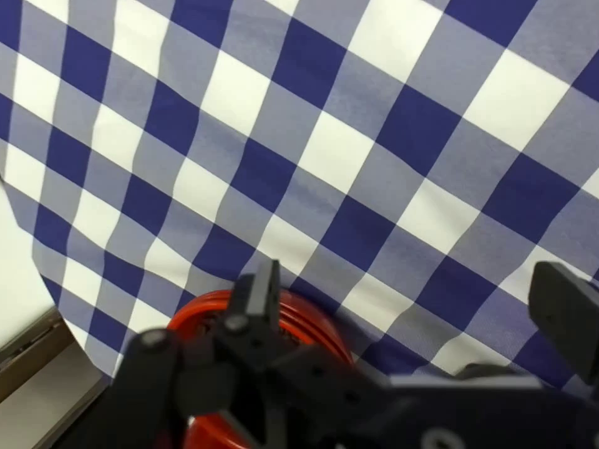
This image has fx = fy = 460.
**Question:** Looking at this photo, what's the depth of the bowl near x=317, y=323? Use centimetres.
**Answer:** 33.7cm

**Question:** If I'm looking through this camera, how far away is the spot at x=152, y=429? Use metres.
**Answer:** 0.083m

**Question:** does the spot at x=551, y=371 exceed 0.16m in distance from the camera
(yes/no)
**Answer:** Yes

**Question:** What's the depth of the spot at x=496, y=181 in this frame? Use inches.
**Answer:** 11.6in

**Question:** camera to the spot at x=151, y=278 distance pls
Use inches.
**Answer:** 17.9in

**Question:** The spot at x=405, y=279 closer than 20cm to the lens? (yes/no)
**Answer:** No

